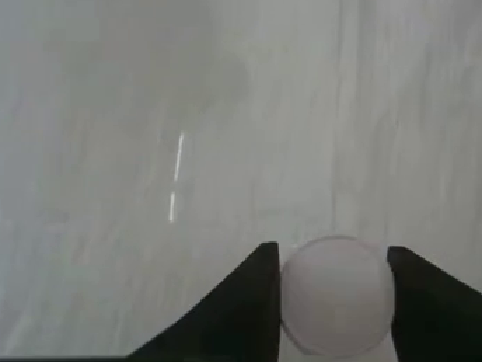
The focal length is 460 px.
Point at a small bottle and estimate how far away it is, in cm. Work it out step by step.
Position in the image: (335, 295)
Edges: (337, 235), (337, 358)
Span in the image = 358 - 235 = 123 px
Physical span ≈ 2.5 cm
Depth = focal length · physical span / span in the image = 460 · 2.5 / 123 = 9.3 cm
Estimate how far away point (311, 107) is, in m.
0.177
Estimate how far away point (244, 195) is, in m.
0.168
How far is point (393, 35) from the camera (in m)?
0.188
